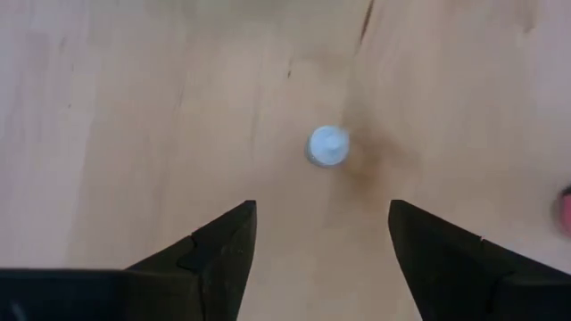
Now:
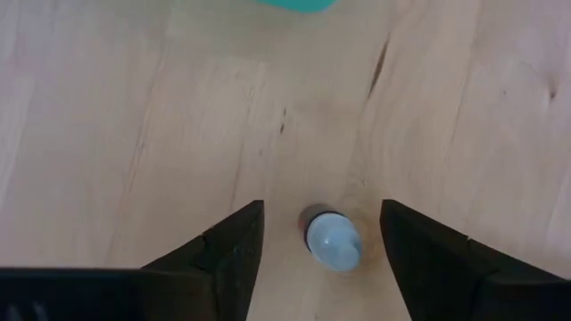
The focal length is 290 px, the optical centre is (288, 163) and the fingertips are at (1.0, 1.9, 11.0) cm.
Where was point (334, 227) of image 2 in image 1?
[331, 134]
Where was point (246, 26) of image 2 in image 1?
out of view
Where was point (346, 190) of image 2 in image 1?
[343, 122]
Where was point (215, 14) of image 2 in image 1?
out of view
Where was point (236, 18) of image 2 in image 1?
out of view
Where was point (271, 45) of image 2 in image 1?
[275, 9]
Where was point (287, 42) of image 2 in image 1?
[288, 5]
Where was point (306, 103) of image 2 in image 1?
[306, 54]
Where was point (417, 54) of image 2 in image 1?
[401, 5]
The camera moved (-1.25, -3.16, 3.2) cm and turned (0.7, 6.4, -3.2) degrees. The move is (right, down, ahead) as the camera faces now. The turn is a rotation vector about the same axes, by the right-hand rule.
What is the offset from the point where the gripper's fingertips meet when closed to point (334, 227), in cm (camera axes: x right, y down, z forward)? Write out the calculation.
Same point in image 1: (331, 134)
Lens distortion: small
Without the rotation = (331, 134) rotated by (-0.7, -6.4, 3.2) degrees = (300, 139)
Disparity in y = 139 − 227 = -88 px
Pixels from centre = 139 − 163 = -24 px
Depth = (focal length × move down − pixels from centre × move ahead) ÷ disparity = (290 × (-3.16) − (-24) × 3.2) ÷ (-88) = (-916.4 − (-76.8)) ÷ (-88) = -839.6 ÷ (-88) = 9.5 cm
Right of the camera = (x − centre x) × depth ÷ focal length = (334 − 288) × 9.5 ÷ 290 = 1.5 cm
Down from the camera = (y − centre y) × depth ÷ focal length = (227 − 163) × 9.5 ÷ 290 = 2.1 cm
From the fingertips = (right, down, depth) − fingertips = (1.5, 2.1, 9.5) − (1.0, 1.9, 11.0) = (0.5, 0.2, -1.5) cm
Between the fingers? yes
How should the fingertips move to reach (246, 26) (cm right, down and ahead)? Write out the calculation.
Same point in image 1: out of view, so can't triangulate
Depth ≈ 12.8 cm
Right of the camera = (x − centre x) × depth ÷ focal length = (246 − 288) × 12.8 ÷ 290 = -1.9 cm
Down from the camera = (y − centre y) × depth ÷ focal length = (26 − 163) × 12.8 ÷ 290 = -6.0 cm
From the fingertips = (right, down, depth) − fingertips = (-1.9, -6.0, 12.8) − (1.0, 1.9, 11.0) = (-2.9, -7.9, 1.8) cm
Between the fingers? no
